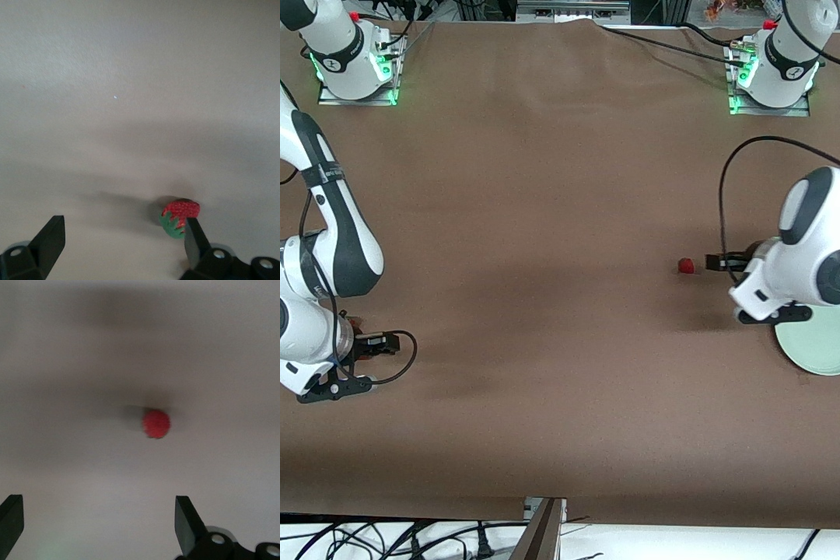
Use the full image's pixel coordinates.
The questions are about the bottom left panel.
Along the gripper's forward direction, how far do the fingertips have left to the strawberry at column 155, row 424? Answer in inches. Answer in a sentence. Looking down the gripper's axis, the fingertips are behind the strawberry at column 155, row 424 by 4.6 inches.
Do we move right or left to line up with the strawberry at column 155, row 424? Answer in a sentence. Compared with the jaws, the strawberry at column 155, row 424 is off to the right.
